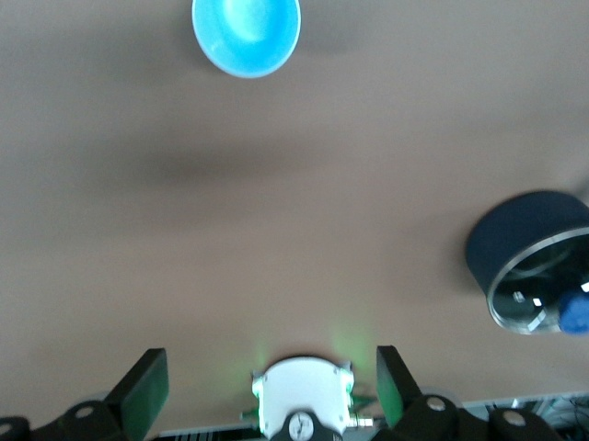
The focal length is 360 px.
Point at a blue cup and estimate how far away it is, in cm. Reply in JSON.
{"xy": [246, 36], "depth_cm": 32.4}
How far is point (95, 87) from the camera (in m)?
0.347
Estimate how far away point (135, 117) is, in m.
0.366
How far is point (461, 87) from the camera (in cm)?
36.0
